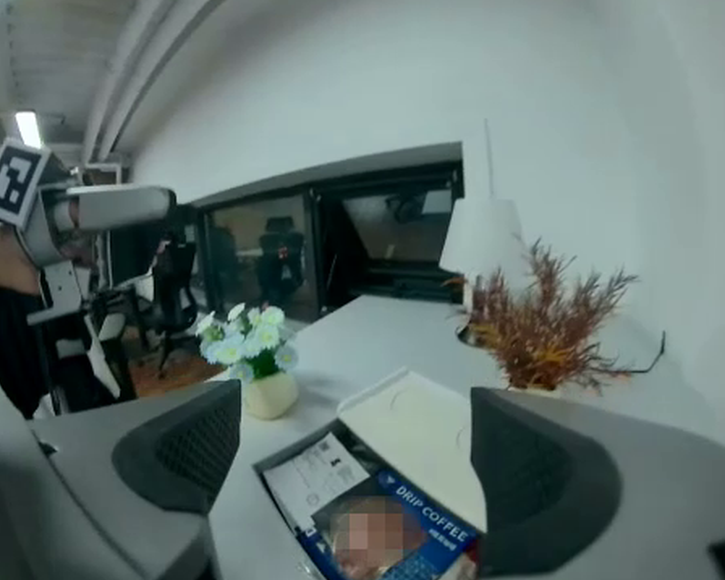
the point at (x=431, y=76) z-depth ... 0.719 m
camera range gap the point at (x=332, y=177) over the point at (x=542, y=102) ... 0.714 m
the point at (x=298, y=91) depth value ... 0.992 m
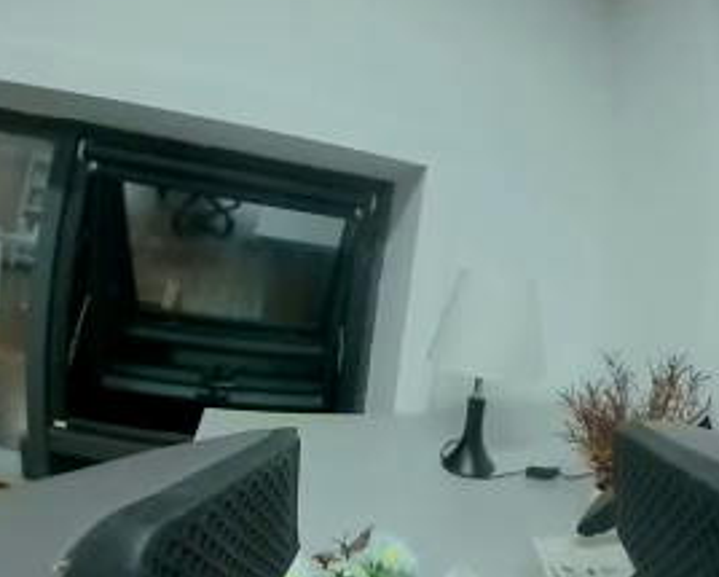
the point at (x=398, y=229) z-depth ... 1.068 m
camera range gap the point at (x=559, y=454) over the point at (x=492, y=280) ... 0.120 m
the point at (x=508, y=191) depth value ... 0.981 m
